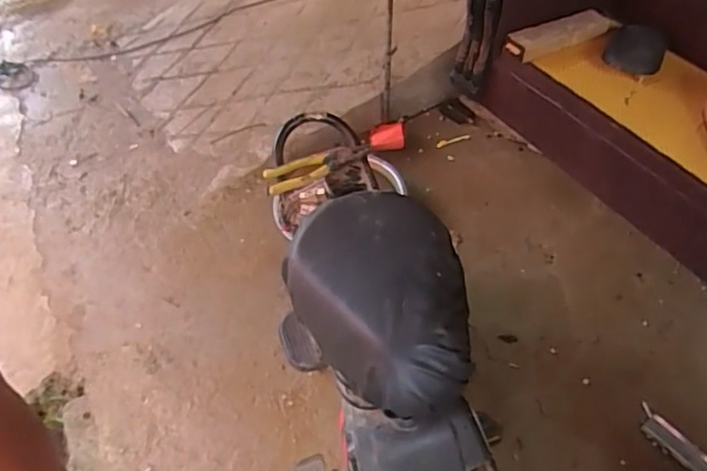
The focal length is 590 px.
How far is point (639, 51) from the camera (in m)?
1.713
